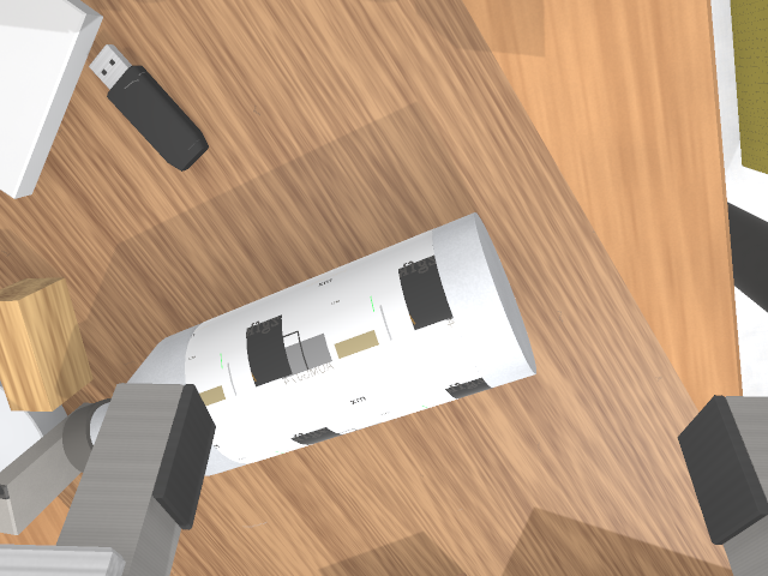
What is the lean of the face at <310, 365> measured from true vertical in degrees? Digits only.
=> 71
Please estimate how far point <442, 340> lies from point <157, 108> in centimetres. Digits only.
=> 13.9
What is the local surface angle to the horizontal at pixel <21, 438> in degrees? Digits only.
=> 0
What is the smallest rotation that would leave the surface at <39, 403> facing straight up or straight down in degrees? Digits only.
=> 0
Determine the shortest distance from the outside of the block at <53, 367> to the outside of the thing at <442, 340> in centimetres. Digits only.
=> 1.1
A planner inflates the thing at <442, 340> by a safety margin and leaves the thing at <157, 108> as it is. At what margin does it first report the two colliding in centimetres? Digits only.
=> 5.8
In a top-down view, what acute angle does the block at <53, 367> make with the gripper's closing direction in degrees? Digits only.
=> 85
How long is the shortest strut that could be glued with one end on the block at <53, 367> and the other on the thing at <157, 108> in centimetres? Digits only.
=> 8.1
